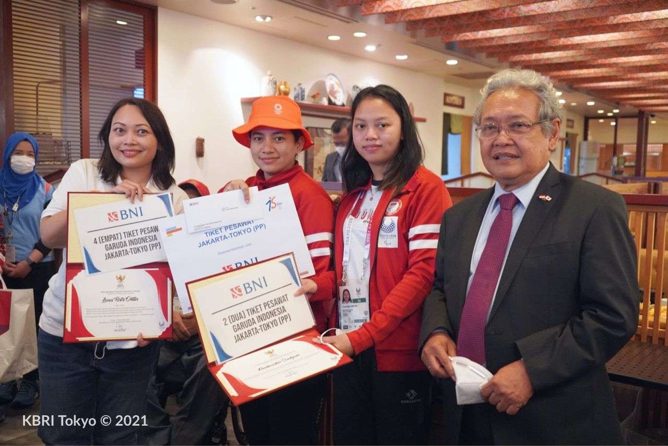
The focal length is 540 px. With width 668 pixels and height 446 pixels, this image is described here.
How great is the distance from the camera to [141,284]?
170 cm

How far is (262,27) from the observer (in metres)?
6.43

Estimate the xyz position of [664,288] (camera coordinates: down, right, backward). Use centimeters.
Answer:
(32, 161, -261)

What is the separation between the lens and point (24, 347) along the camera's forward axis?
2.57 meters

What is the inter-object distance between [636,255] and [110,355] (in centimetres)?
153

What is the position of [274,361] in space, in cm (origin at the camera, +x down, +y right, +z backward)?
(39, -17, -152)

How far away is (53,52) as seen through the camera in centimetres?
499

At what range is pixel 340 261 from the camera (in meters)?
1.77

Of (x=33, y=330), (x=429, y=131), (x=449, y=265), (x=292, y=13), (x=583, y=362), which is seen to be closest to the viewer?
(x=583, y=362)

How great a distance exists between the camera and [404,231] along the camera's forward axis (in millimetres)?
1690

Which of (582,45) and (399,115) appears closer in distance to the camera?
(399,115)

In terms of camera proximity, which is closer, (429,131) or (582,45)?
(582,45)

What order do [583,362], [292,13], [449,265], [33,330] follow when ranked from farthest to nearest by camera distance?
[292,13] > [33,330] > [449,265] > [583,362]

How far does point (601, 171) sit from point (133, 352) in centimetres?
1855

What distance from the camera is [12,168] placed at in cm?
362

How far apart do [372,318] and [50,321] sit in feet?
3.29

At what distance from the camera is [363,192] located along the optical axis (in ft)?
6.09

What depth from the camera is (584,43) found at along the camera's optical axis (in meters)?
6.48

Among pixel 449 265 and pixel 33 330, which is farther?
pixel 33 330

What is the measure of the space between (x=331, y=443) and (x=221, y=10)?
472 cm

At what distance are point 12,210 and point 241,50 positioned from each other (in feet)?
12.0

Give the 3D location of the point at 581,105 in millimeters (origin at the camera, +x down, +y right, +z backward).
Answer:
(-2996, 6318, -13688)

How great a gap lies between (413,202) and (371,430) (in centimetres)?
75
